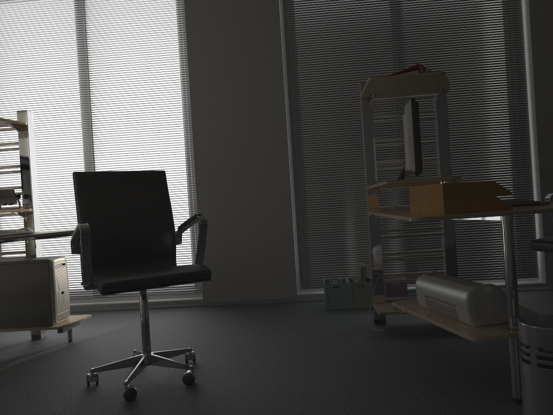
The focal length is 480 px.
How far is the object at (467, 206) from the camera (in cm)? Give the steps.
Edge pixels: (410, 209), (509, 204)
Actual size ~ 39.7 cm
Size in the image = sqrt((509 - 410)**2 + (209 - 204)**2) = 99 px
Distance = focal length * actual size / size in the image = 480 * 39.7 / 99 = 192.5 cm
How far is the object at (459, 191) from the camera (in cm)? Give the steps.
Edge pixels: (409, 194), (507, 189)
Actual size ~ 39.2 cm
Size in the image = sqrt((507 - 409)**2 + (194 - 189)**2) = 98 px
Distance = focal length * actual size / size in the image = 480 * 39.2 / 98 = 192.0 cm
